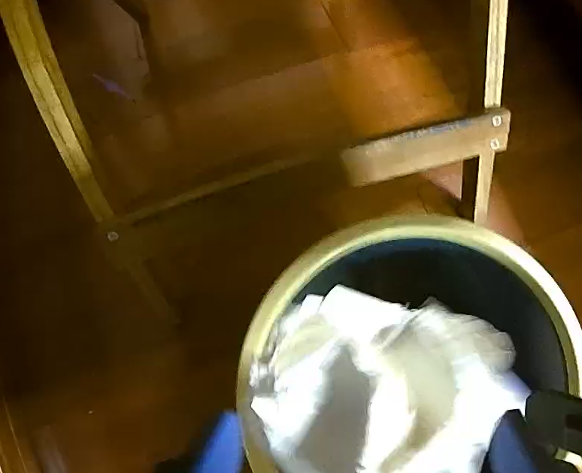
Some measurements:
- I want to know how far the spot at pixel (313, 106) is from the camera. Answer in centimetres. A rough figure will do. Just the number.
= 63
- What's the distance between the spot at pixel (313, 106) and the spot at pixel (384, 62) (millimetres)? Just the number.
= 134
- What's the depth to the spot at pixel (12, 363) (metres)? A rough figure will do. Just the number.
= 0.52
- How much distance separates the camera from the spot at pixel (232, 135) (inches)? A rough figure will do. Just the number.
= 24
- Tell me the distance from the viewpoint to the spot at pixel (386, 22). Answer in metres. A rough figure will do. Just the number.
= 0.68
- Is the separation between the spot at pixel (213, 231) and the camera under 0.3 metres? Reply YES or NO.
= NO.
